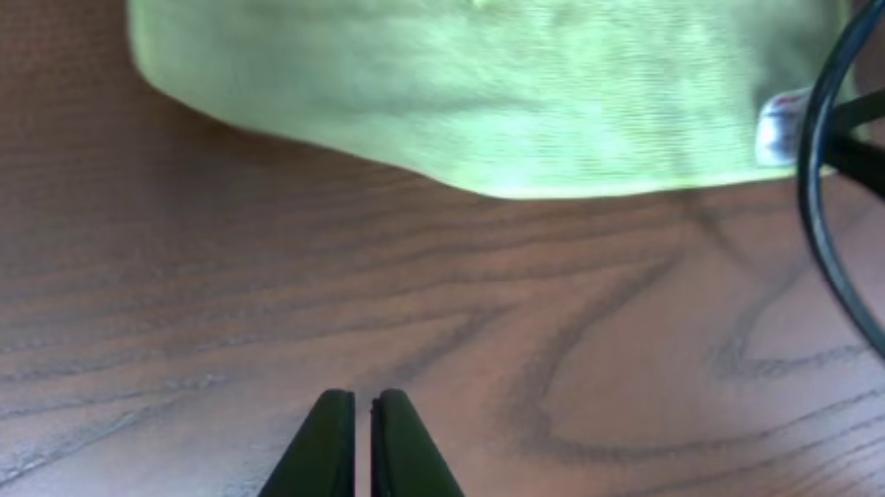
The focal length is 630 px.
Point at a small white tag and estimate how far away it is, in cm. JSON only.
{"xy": [783, 111], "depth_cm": 26.4}
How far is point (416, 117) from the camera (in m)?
0.21
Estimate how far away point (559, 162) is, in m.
0.23
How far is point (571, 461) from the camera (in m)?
0.23
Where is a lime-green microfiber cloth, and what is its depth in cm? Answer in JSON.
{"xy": [519, 20], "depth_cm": 23.4}
